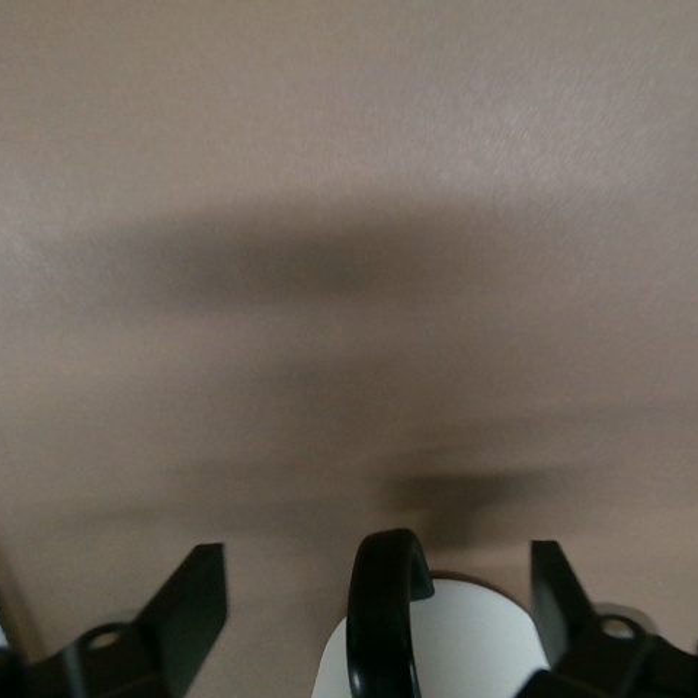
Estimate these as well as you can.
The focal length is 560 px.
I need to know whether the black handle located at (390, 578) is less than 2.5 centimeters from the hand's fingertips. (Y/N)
Y
